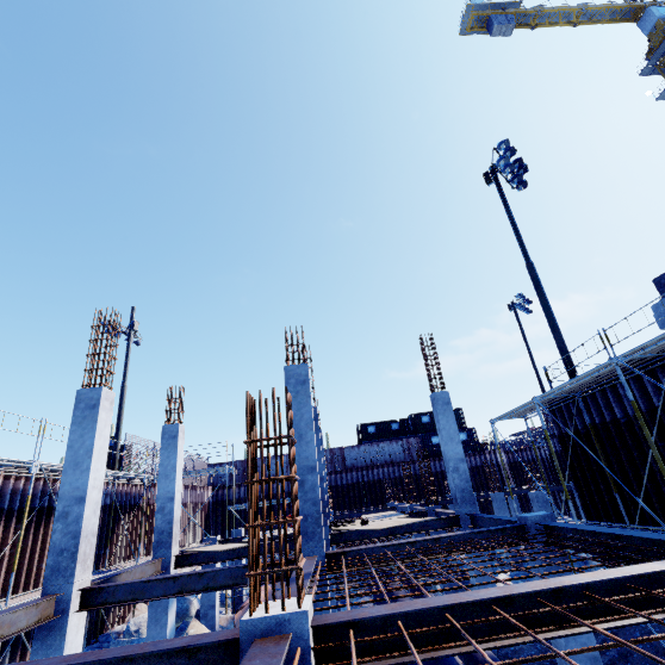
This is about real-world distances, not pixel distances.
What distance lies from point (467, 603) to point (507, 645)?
44cm

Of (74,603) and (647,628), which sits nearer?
(74,603)

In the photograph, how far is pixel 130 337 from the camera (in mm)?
26071

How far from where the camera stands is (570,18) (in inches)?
1766

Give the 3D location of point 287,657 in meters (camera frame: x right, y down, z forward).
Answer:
(-0.38, 2.78, 3.40)

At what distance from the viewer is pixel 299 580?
368 centimetres

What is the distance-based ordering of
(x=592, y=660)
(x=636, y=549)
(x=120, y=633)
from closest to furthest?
(x=636, y=549)
(x=592, y=660)
(x=120, y=633)

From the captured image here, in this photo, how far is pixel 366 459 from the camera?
39.4 meters

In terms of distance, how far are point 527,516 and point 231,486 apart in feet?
108

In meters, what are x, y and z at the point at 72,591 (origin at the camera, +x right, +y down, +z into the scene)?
(-5.13, 5.10, 7.91)

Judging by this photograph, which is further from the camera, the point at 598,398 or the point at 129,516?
the point at 129,516

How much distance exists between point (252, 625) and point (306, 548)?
16.4 ft

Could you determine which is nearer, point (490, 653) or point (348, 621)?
point (348, 621)

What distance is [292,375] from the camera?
9.55m

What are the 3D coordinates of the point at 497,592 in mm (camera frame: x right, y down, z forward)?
(1598, 2506, 3743)

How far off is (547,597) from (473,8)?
58.5 m

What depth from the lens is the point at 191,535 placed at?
29856 millimetres

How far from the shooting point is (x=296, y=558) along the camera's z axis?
3.74 meters

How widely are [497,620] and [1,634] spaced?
25.9ft

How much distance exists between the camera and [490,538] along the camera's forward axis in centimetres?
820

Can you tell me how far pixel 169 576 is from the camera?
26.6ft

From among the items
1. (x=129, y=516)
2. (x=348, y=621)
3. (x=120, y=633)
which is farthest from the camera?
(x=129, y=516)

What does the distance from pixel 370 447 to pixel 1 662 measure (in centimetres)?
3049
